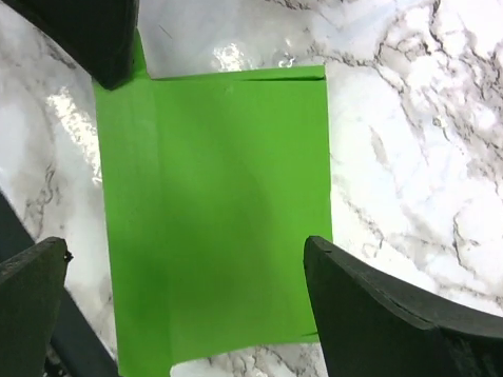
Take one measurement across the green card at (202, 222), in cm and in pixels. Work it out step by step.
Real span: about 10.5 cm
Edges: (107, 226), (330, 217)
Apparent span = sqrt((330 - 107)^2 + (226 - 217)^2) = 223 px
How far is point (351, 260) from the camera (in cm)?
11.7
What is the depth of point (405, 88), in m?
0.209
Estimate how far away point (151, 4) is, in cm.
21.2
